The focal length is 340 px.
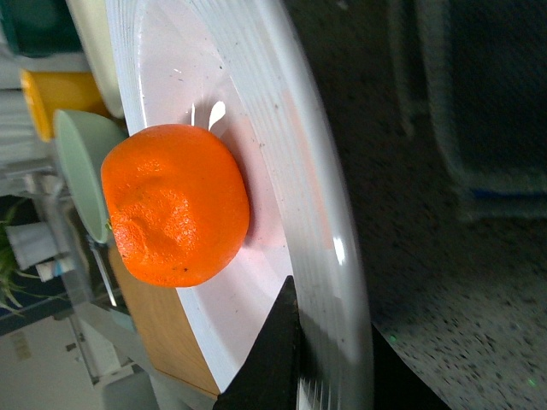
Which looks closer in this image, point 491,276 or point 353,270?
point 353,270

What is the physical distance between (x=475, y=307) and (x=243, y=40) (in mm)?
125

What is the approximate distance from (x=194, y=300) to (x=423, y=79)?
0.553 ft

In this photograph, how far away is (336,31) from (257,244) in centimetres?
10.1

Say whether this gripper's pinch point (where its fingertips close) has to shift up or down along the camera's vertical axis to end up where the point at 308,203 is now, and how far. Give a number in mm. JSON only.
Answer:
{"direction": "up", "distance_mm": 24}

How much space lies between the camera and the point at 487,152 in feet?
0.309

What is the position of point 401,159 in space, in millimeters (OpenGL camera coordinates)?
(49, 19, -130)

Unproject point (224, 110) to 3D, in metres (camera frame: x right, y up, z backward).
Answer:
(-0.023, 0.046, -0.157)

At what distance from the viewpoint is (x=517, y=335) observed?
11.9 cm

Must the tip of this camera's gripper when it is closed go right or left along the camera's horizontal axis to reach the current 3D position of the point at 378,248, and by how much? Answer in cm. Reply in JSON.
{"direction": "right", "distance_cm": 3.9}

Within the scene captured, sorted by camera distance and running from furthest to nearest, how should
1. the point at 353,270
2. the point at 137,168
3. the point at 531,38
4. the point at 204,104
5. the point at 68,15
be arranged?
the point at 68,15
the point at 204,104
the point at 137,168
the point at 531,38
the point at 353,270

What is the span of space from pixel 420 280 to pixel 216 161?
0.328ft

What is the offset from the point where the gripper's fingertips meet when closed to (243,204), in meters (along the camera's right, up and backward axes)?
(-0.022, 0.025, -0.053)

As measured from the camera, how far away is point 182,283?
0.148 metres

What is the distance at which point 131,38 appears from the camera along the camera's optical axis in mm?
163

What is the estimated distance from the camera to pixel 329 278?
2.50 inches

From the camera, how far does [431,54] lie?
9.9 centimetres

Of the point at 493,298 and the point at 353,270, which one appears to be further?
the point at 493,298

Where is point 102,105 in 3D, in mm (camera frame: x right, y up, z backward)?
(-187, 113, -368)

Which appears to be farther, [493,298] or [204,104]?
[204,104]

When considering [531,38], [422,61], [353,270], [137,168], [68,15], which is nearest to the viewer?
[353,270]

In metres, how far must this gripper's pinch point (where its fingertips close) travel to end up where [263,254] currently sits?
0.069

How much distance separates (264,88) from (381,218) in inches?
3.82

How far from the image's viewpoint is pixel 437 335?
144mm

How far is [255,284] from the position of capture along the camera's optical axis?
7.00 inches

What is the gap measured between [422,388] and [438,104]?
0.079m

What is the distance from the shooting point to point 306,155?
6.0 centimetres
